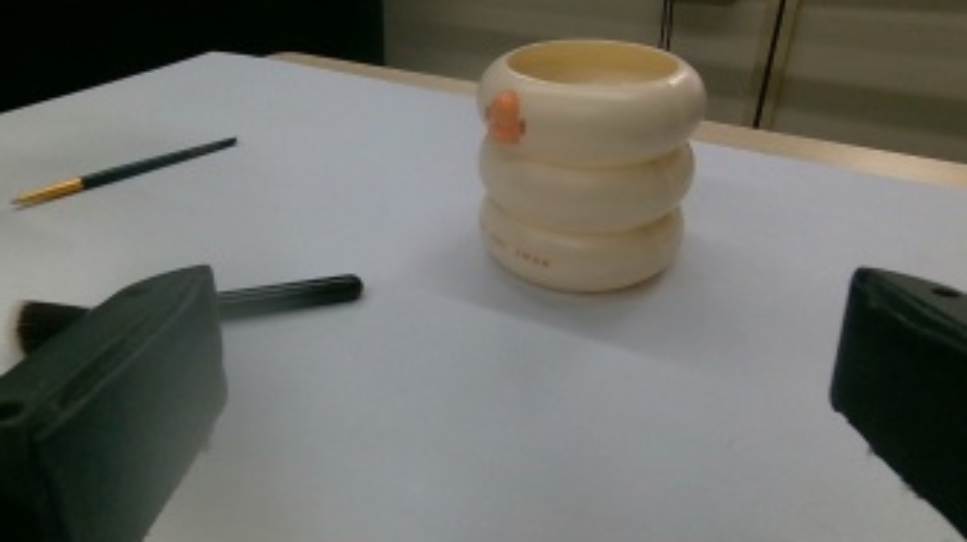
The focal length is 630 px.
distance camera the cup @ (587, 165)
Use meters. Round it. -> 0.26 m.
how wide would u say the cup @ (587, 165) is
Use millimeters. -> 96 mm.
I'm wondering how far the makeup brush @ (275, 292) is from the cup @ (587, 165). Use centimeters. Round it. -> 15 cm.
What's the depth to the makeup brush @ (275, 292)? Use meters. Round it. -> 0.29 m.
